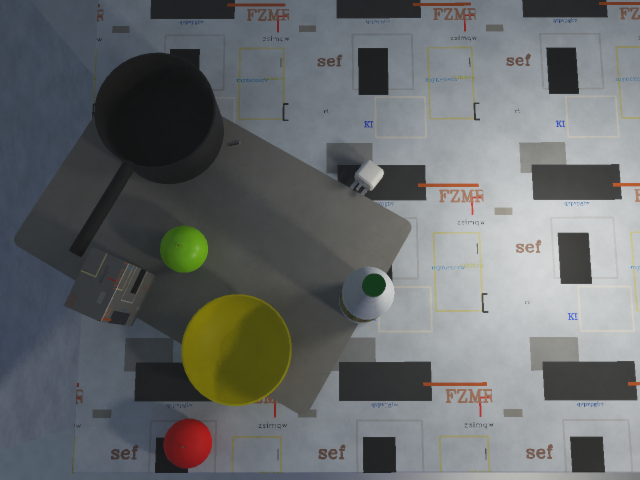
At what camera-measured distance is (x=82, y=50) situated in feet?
6.905

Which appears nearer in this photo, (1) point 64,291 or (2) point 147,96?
(2) point 147,96

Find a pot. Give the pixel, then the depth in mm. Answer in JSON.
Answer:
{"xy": [154, 127], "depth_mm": 1212}

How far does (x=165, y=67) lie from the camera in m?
1.165

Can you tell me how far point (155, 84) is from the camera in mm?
1223

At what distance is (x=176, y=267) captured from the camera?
111.7 cm

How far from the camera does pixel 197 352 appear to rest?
1.125 metres

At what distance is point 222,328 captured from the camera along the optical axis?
115.0 centimetres

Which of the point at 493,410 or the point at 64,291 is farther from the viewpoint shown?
the point at 64,291

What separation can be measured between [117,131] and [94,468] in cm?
58.4

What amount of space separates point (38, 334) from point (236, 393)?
2.524 feet

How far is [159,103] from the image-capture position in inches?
48.00

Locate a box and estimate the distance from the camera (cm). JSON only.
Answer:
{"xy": [109, 289], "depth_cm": 99.9}

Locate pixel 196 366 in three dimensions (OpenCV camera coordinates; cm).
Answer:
(-20.5, 21.0, 111.3)

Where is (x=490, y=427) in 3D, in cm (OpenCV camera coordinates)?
(28.7, 31.6, 112.8)

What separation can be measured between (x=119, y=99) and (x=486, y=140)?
659 millimetres

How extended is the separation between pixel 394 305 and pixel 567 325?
0.983 ft

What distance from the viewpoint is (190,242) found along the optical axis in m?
1.109

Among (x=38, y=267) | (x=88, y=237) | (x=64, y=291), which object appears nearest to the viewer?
(x=88, y=237)
